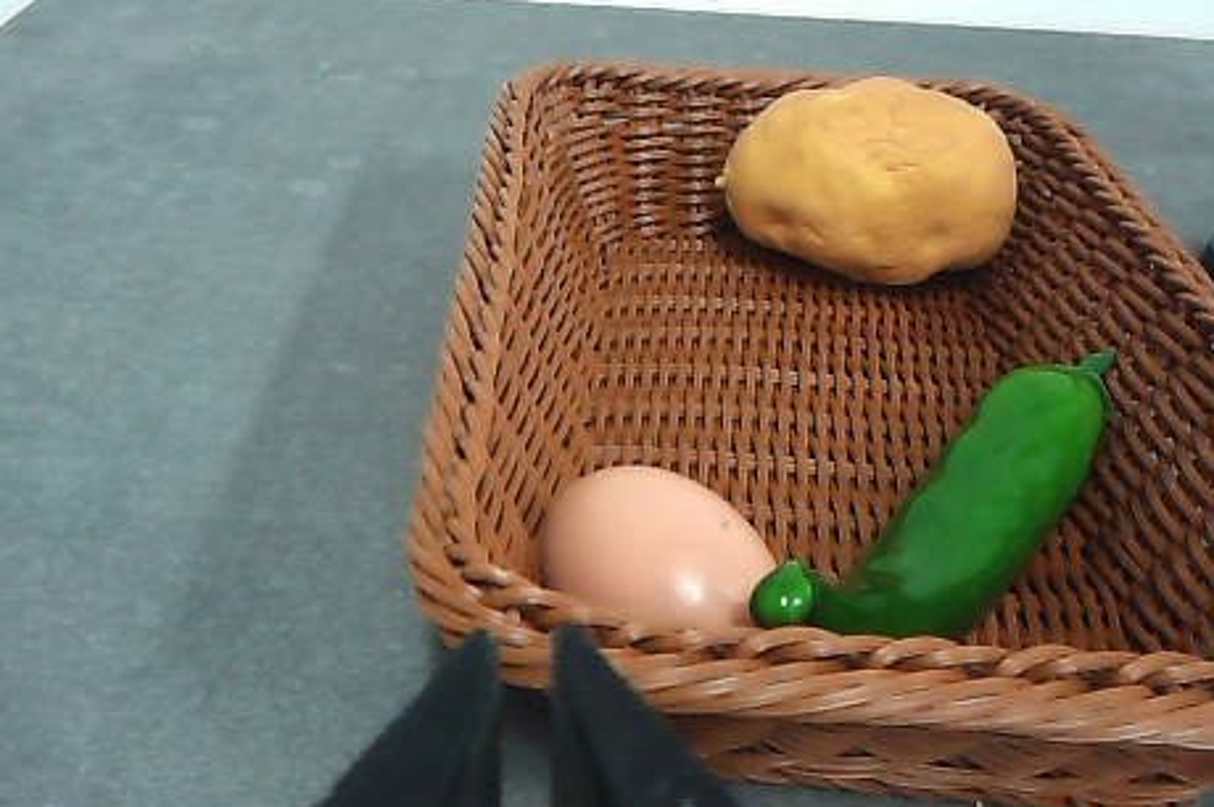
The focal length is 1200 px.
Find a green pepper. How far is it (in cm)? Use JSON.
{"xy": [977, 518], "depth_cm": 27.1}
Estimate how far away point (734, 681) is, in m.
0.20
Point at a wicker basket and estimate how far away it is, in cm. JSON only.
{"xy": [1167, 657], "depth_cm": 20.0}
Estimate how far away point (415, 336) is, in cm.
39.4
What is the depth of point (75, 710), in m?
0.26
